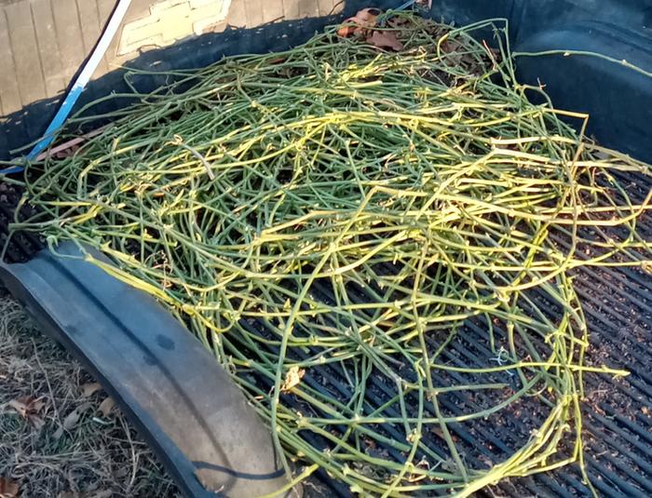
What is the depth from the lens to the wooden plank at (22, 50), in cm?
221.7
